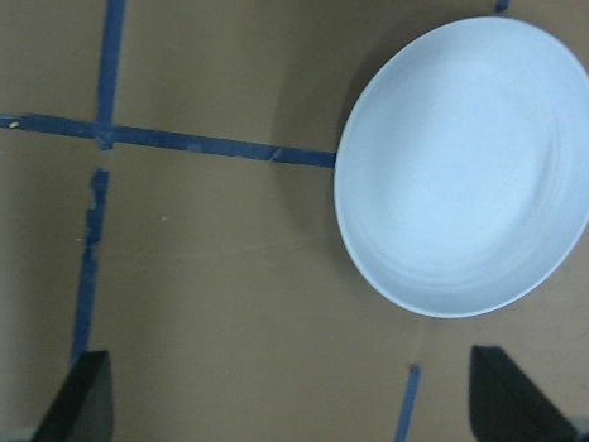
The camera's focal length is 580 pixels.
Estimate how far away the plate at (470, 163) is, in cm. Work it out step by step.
Actual span ≈ 20.6 cm
Edges: (363, 274), (577, 60)
Apparent span = √((577 − 363)² + (274 − 60)²) = 303 px
Distance from the camera = focal length × actual span / apparent span = 580 × 20.6 / 303 = 39.4 cm
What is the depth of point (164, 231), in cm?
37.7
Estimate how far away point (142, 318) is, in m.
0.386
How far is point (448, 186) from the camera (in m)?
0.410
